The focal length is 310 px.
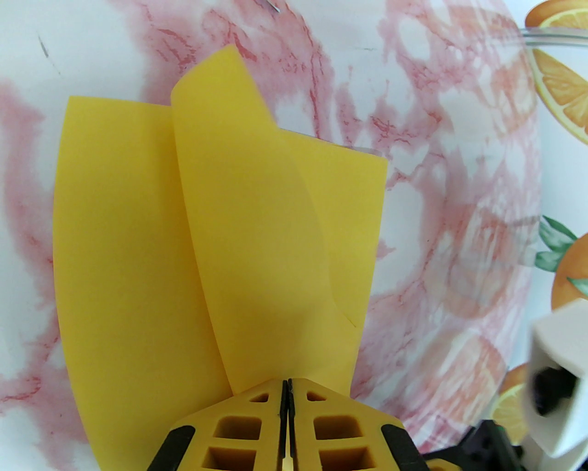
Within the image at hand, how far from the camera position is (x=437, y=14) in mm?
122

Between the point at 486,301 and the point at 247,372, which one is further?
the point at 486,301

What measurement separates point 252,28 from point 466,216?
0.501ft

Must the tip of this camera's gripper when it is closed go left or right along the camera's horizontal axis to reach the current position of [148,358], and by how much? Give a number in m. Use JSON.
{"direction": "left", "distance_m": 0.028}

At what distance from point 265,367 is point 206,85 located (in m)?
0.08

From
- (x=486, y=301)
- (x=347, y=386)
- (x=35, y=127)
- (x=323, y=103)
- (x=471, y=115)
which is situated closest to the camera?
(x=35, y=127)

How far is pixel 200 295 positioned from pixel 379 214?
0.07 meters

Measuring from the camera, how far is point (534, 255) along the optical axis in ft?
1.36

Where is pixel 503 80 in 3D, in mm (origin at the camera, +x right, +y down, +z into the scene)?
(207, -148, 205)

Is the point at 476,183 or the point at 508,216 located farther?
the point at 508,216

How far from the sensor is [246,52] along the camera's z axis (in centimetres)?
6.9

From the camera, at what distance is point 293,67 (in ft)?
0.25

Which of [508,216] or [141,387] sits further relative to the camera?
[508,216]

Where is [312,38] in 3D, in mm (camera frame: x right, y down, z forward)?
(8, -60, 79)

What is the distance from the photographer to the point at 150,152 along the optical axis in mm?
60

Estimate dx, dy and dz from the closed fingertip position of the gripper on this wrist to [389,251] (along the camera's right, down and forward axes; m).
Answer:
(0.045, -0.040, 0.023)

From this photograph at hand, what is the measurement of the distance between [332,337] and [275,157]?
6.1 centimetres

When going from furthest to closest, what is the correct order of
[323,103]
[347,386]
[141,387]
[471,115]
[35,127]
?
[471,115], [347,386], [323,103], [141,387], [35,127]

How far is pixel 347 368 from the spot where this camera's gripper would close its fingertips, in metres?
0.04

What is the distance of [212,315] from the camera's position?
0.242ft

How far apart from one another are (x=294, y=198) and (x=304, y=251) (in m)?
0.01

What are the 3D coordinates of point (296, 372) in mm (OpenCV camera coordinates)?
(4, 43, 92)

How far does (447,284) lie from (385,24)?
0.13 m

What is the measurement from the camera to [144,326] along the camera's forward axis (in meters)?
0.06

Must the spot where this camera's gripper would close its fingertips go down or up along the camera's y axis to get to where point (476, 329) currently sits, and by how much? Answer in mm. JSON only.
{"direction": "down", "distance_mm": 31}

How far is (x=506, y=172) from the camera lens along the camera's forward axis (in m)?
0.21

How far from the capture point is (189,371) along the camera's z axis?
7.2 centimetres
